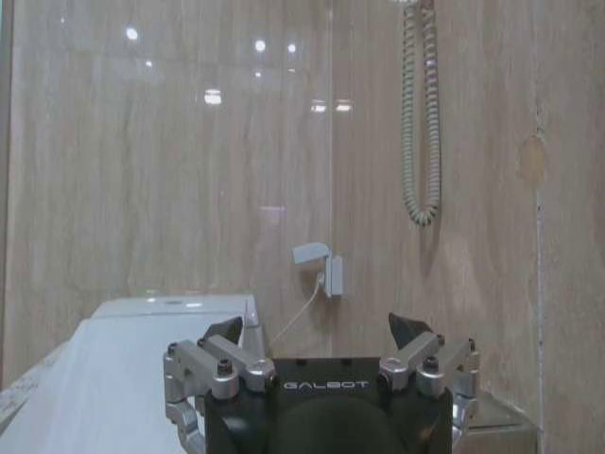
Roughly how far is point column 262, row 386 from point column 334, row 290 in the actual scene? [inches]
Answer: 32.7 in
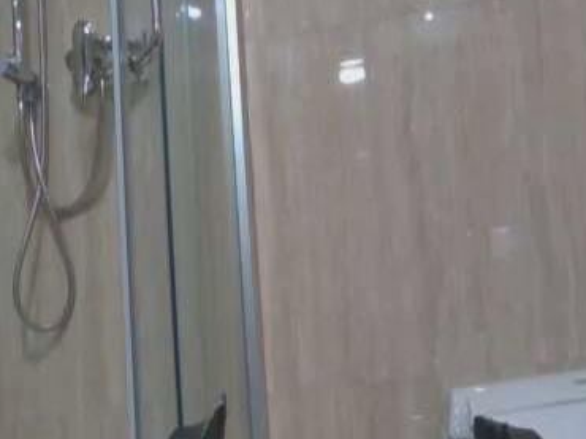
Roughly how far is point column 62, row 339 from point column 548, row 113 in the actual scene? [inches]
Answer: 42.1 in
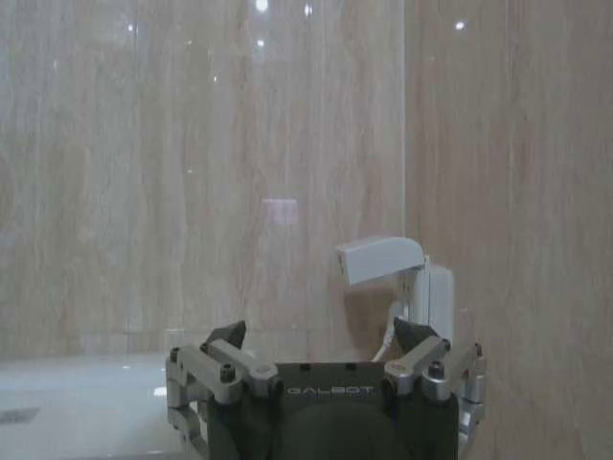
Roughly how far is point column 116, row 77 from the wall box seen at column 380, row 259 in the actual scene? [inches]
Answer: 18.3 in
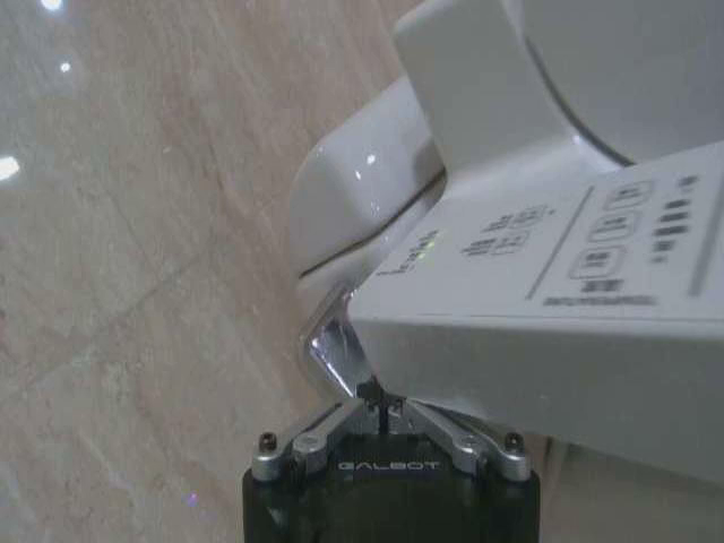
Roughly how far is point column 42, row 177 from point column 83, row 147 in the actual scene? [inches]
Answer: 1.5 in
